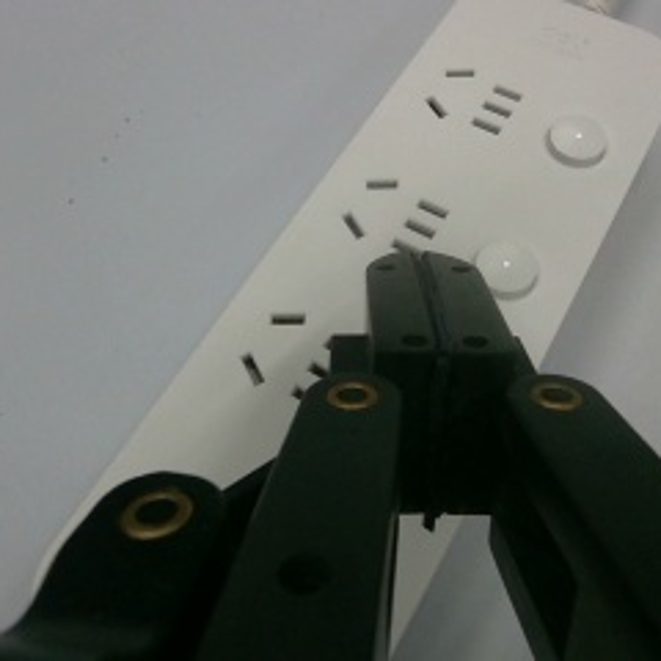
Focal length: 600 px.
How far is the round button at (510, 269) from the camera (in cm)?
14.2
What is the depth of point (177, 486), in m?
0.065
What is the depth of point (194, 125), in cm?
20.0
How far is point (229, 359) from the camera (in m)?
0.132
